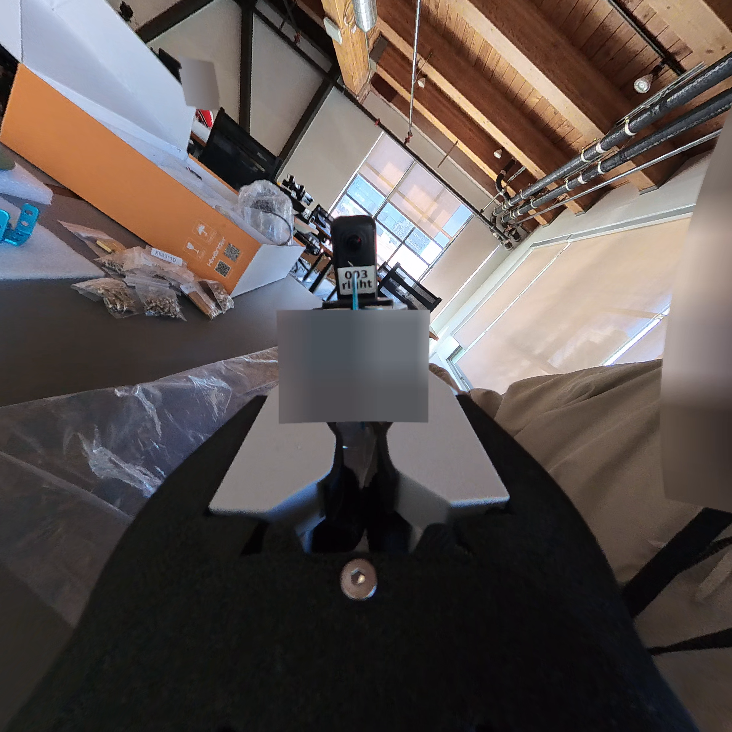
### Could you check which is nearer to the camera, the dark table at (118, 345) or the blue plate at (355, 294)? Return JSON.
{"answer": "dark table"}

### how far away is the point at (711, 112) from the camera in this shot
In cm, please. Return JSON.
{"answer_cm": 195.3}

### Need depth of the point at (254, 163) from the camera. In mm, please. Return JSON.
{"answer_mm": 1954}

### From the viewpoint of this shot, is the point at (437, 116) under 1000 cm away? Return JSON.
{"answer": true}

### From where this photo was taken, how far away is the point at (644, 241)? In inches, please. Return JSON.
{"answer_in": 112.0}

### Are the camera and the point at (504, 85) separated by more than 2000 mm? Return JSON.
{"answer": true}

